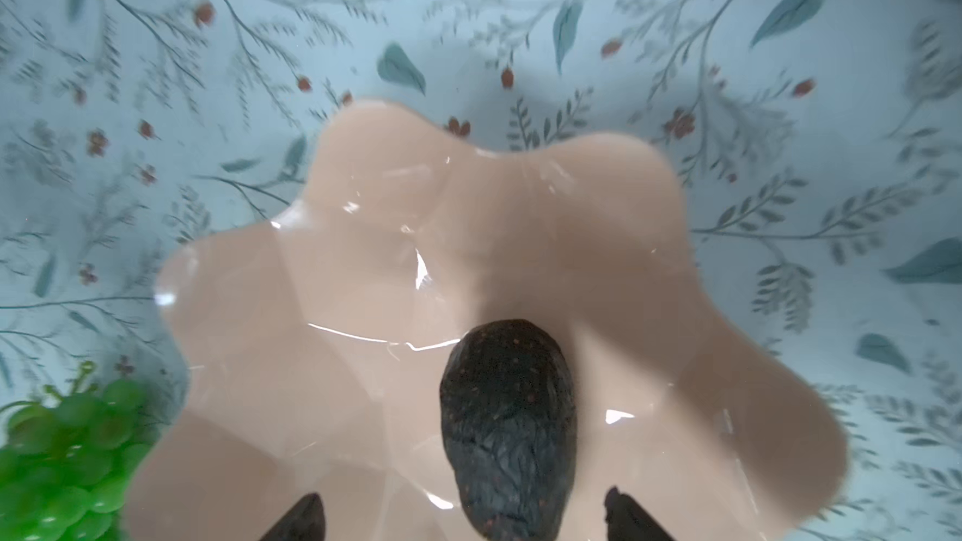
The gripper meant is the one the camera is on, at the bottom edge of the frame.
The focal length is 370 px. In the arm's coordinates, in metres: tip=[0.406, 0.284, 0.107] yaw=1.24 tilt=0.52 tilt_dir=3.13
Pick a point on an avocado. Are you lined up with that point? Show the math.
Avocado: at (507, 435)
Going straight down, the gripper lands at: (489, 465)
Error right in the image ≈ 0.007 m
Error up in the image ≈ 0.011 m
Image right, in the arm's axes = (cos(yaw), sin(yaw)) = (cos(1.24), sin(1.24)) = (0.325, 0.946)
Image up, in the arm's axes = (-sin(yaw), cos(yaw)) = (-0.946, 0.325)
Move = error right · image right + error up · image up = 0.007 · (0.325, 0.946) + 0.011 · (-0.946, 0.325) = (-0.008, 0.010) m
New position = tip + move = (0.406, 0.284) + (-0.008, 0.010) = (0.398, 0.294) m
Distance to move = √((-0.008)² + 0.010²) = 0.013 m
Lined up (within 0.02 m)? 0.013 < 0.02, so yes
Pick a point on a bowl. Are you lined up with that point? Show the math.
Bowl: at (235, 305)
Going straight down, the gripper lands at: (489, 465)
Error right in the image ≈ -0.104 m
Error up in the image ≈ 0.052 m
Image right, in the arm's axes = (cos(yaw), sin(yaw)) = (cos(1.24), sin(1.24)) = (0.325, 0.946)
Image up, in the arm's axes = (-sin(yaw), cos(yaw)) = (-0.946, 0.325)
Move = error right · image right + error up · image up = -0.104 · (0.325, 0.946) + 0.052 · (-0.946, 0.325) = (-0.083, -0.081) m
New position = tip + move = (0.406, 0.284) + (-0.083, -0.081) = (0.323, 0.203) m
Distance to move = √((-0.083)² + (-0.081)²) = 0.116 m
Lined up (within 0.02 m)? 0.116 ≥ 0.02, so no
